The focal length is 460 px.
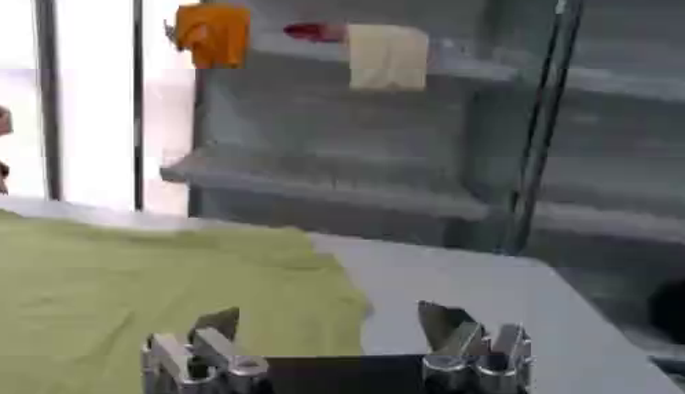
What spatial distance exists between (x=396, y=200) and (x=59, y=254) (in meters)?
0.877

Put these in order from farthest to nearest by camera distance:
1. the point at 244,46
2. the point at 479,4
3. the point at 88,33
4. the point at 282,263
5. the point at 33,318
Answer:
the point at 88,33 → the point at 479,4 → the point at 244,46 → the point at 282,263 → the point at 33,318

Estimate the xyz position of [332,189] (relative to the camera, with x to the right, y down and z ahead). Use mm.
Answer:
(-29, -19, 1230)

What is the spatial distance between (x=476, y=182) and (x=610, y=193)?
0.553 m

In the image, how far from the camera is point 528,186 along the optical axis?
112.5cm

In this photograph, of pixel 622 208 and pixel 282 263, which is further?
pixel 622 208

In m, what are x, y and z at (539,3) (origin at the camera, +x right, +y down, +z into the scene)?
(0.472, -0.462, 1.134)

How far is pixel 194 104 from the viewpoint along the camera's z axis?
1.549 m

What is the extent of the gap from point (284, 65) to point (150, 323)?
1.246 m

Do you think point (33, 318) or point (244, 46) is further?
point (244, 46)

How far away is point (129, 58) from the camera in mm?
1739

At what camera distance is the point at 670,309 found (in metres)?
1.531

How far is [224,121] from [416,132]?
656mm

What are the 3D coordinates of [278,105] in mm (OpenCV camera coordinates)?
(-218, -308, 1554)

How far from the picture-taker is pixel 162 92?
1755 millimetres

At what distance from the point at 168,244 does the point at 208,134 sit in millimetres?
1071

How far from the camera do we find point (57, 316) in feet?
1.270

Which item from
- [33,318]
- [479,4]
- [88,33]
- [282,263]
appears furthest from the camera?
[88,33]

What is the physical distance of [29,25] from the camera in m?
1.753

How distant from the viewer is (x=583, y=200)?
159.9 cm

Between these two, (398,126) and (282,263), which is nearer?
(282,263)

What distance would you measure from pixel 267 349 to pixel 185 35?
0.984 m

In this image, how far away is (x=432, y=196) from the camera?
51.56 inches
